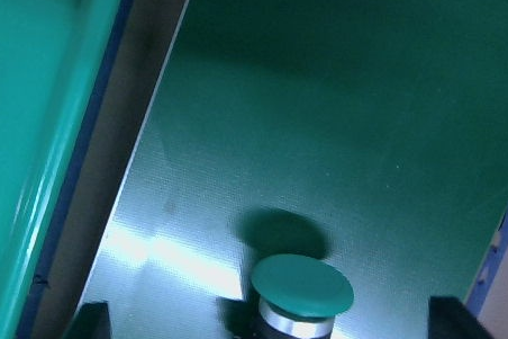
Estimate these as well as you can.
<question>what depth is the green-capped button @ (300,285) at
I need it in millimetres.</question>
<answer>198 millimetres</answer>
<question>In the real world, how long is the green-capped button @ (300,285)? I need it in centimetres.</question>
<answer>3.9 centimetres</answer>
